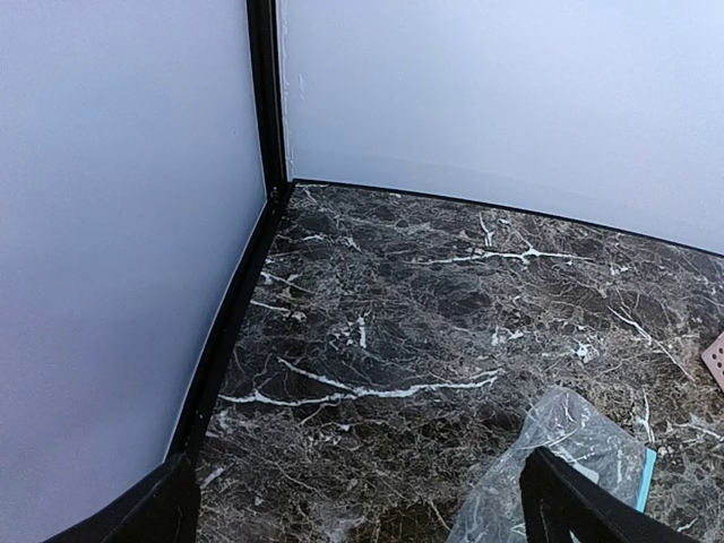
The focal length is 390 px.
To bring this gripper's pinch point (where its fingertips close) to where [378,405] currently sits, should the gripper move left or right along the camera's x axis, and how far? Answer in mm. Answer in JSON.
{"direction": "right", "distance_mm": 22}

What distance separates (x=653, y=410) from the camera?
343 mm

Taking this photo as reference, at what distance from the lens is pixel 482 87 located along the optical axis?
46.0 cm

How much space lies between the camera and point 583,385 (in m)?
0.370

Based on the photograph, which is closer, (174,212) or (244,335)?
(174,212)

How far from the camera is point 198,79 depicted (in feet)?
1.069

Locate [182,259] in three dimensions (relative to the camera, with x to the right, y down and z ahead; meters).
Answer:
(-0.162, -0.013, 0.346)

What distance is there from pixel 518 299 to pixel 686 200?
42.1 cm

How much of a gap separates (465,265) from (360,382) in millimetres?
211

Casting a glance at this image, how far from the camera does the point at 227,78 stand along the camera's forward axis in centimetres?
39.1

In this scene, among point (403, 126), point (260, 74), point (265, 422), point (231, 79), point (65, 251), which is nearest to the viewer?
point (65, 251)

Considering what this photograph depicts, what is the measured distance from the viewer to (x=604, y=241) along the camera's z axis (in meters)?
0.530

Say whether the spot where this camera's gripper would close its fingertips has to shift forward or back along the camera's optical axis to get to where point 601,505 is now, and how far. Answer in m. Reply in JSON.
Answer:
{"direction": "back", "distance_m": 0.034}

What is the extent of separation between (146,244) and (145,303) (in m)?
0.048

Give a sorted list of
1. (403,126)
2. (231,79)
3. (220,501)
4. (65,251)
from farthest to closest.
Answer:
(403,126) → (231,79) → (220,501) → (65,251)

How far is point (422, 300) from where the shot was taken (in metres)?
0.443

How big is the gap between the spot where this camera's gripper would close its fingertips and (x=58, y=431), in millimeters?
205

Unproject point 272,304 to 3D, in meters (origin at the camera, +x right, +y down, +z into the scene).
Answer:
(-0.091, 0.036, 0.432)

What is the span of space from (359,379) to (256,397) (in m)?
0.103

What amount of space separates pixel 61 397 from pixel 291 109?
0.474 m

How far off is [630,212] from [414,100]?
421 millimetres

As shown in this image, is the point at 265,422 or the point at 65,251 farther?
the point at 265,422

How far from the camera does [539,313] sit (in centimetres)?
43.5

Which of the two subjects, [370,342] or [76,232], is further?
[370,342]

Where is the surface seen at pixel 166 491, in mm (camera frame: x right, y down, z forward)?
(-45, 53, 76)

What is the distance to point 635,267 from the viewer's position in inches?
19.51

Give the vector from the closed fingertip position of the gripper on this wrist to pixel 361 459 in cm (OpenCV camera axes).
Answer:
(0.6, 11.3, 22.9)
